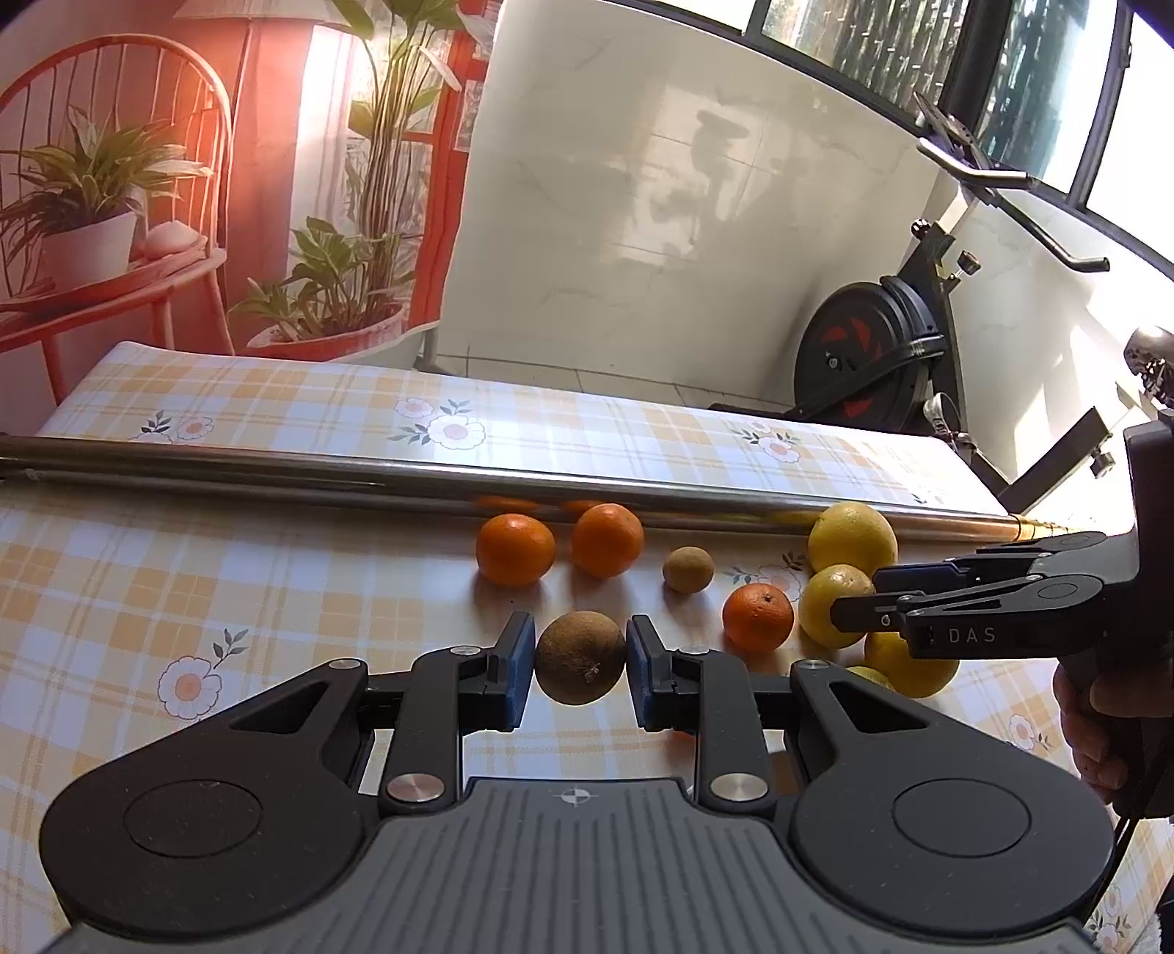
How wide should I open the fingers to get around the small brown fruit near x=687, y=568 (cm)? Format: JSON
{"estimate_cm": 2.8}
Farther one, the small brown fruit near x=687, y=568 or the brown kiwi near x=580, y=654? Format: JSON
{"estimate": "small brown fruit"}
